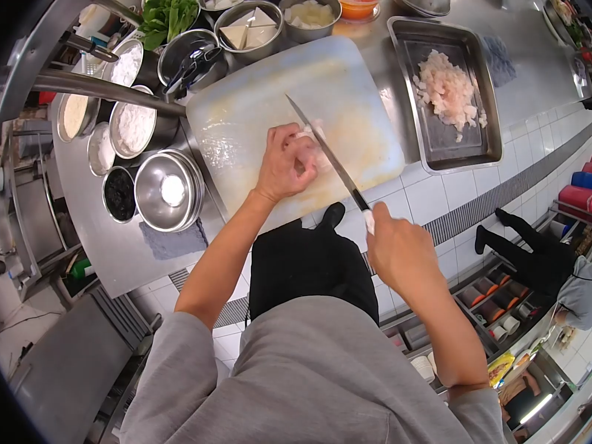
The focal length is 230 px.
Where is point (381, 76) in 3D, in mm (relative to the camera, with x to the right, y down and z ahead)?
(192, -337, 421)

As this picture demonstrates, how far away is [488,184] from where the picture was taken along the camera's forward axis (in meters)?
1.216

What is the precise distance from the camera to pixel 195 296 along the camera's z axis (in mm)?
307

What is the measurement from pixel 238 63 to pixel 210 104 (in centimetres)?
11.5

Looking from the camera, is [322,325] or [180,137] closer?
[322,325]

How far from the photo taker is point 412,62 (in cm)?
38.2

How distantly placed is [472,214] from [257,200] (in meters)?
1.646

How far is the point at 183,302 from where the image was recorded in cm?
30.8

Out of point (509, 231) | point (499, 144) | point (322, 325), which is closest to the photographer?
point (322, 325)

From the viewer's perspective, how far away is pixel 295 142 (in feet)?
1.064

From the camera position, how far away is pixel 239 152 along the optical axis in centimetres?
43.9

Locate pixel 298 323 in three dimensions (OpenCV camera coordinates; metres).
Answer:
(0.002, 0.156, 0.326)

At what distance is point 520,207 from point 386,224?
204.2 centimetres

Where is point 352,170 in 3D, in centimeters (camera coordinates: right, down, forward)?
(11.4, -10.6, 44.7)

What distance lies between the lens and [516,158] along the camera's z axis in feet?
3.683

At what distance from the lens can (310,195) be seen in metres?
0.461

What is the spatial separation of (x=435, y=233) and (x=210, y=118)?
5.265ft

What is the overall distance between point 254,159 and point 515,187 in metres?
2.021

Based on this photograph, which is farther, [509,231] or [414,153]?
[509,231]

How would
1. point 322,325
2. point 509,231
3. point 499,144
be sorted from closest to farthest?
point 322,325
point 499,144
point 509,231

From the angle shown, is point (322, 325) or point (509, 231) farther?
point (509, 231)

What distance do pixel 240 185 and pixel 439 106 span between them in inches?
18.86

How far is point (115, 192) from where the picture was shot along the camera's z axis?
0.416 m
